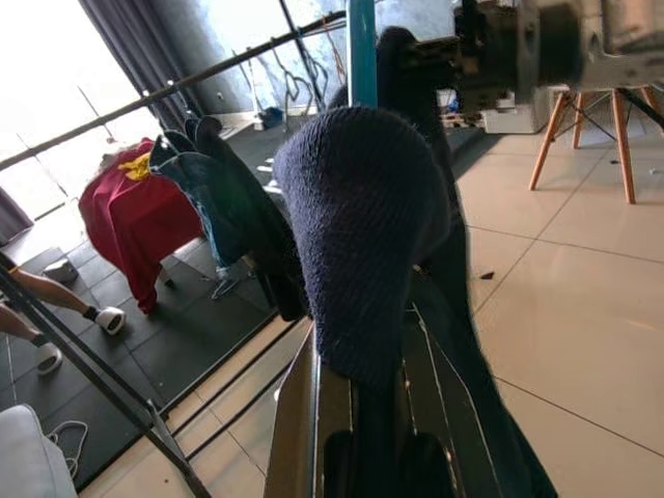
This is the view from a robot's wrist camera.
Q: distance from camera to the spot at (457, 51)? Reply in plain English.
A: It's 10.5 in away.
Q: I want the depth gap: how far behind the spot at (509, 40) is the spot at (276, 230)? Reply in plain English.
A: 24.7 in.
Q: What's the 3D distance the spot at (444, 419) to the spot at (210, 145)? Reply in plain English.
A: Around 34.1 in, point to point.
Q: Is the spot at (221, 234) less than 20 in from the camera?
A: Nope
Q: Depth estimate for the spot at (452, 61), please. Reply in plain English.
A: I'd say 10.6 in.
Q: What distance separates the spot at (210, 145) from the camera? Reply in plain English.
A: Looks like 33.7 in.
